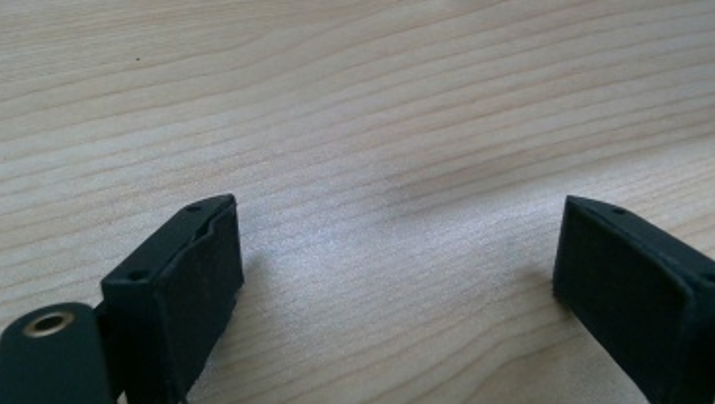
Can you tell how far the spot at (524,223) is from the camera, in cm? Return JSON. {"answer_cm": 11.2}
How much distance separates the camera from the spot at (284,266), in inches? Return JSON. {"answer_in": 4.2}
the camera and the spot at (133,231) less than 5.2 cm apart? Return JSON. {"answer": false}
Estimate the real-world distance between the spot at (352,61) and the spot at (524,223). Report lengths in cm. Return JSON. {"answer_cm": 7.4}
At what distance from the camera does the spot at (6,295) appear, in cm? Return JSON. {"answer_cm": 10.2}
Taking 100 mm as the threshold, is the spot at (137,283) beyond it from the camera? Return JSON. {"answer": false}
